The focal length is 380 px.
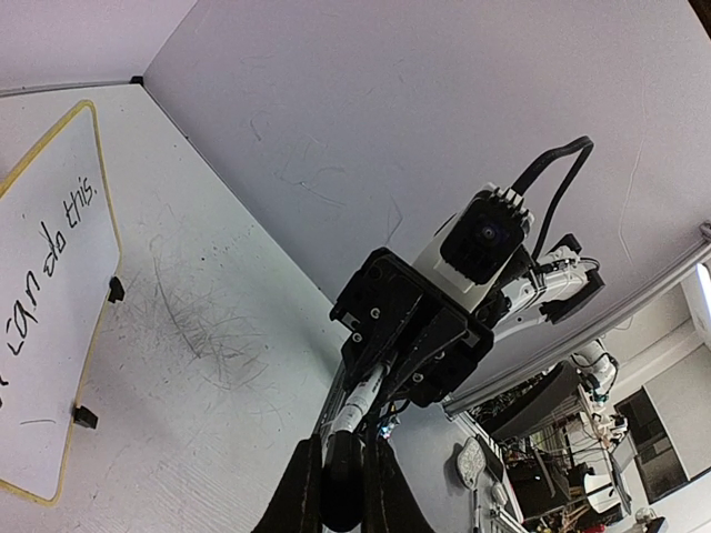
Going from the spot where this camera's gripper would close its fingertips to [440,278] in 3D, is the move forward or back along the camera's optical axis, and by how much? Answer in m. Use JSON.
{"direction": "forward", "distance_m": 0.130}

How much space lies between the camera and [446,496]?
2.045ft

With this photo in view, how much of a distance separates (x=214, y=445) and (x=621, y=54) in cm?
85.8

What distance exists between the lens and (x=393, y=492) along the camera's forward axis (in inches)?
2.62

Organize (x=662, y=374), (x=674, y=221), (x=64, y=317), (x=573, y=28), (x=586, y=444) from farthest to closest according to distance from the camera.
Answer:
1. (x=662, y=374)
2. (x=586, y=444)
3. (x=674, y=221)
4. (x=573, y=28)
5. (x=64, y=317)

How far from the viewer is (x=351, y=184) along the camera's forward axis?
0.694 metres

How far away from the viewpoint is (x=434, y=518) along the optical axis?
56.3 cm

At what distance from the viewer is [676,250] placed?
21.81 inches

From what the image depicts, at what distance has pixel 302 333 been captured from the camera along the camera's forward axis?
0.634m

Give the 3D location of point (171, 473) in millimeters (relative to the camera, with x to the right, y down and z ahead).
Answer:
(-182, 224, 324)

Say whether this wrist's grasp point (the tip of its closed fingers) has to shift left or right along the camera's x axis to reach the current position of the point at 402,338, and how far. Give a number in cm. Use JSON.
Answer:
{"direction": "right", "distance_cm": 3.1}

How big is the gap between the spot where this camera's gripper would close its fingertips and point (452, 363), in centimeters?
15.9

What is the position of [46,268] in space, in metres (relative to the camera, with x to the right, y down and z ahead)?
(-0.227, 0.007, 0.225)

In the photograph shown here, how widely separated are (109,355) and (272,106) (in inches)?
20.55

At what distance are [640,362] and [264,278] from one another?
5329 mm

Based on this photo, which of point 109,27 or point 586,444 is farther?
point 586,444

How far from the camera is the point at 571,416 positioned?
2731 millimetres

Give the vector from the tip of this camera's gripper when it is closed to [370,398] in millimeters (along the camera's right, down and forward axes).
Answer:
(11, 9, 65)

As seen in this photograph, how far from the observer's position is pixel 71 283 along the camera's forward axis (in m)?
0.271

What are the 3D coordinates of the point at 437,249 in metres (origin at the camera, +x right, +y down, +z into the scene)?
(0.055, -0.006, 0.223)

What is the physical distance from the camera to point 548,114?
552mm

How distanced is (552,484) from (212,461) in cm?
283.4

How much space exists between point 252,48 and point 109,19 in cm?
28.2

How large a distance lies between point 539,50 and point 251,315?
64.7 centimetres

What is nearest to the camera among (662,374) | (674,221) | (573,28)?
(573,28)

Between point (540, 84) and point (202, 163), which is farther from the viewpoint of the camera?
point (202, 163)

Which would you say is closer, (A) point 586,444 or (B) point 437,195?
(B) point 437,195
